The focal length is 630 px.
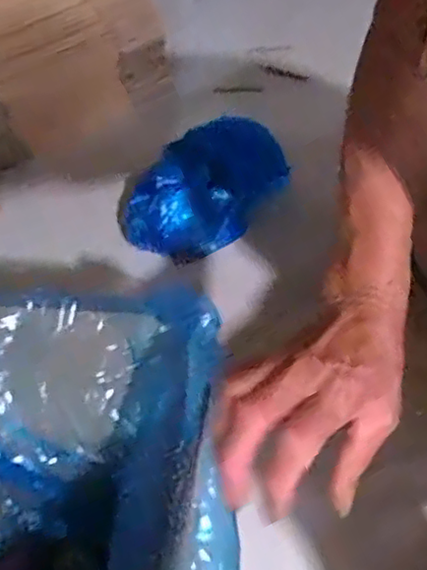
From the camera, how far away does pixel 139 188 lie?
34.41 inches

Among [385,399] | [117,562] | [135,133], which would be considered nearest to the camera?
[385,399]

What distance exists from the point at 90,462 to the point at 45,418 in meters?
0.04

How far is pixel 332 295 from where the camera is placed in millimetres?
416

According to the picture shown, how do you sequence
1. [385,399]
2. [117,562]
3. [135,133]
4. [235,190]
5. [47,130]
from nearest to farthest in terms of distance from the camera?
1. [385,399]
2. [117,562]
3. [235,190]
4. [47,130]
5. [135,133]

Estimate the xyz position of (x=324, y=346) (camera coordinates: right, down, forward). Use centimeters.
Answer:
(6.8, 3.7, 38.4)

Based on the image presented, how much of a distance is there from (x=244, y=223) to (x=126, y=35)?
0.43 metres

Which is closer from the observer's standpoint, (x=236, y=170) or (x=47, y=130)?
(x=236, y=170)

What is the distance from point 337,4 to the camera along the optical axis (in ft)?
4.94

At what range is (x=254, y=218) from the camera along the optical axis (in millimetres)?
865

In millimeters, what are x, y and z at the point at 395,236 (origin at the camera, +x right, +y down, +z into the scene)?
(122, -32, 413)

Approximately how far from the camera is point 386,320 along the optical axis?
1.282 feet

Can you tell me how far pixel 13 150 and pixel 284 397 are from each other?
2.635 feet

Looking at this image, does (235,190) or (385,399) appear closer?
(385,399)

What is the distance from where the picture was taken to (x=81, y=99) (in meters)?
1.05

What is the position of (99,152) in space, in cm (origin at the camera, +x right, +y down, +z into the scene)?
(-19.9, -23.4, 110.7)

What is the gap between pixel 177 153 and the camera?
0.87 metres

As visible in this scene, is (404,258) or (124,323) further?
(124,323)

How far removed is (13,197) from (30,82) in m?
0.18

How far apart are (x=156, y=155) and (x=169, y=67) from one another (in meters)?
0.16

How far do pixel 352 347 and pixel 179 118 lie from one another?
0.89m

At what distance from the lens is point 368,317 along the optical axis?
39.3cm

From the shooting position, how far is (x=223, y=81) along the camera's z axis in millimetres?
1189
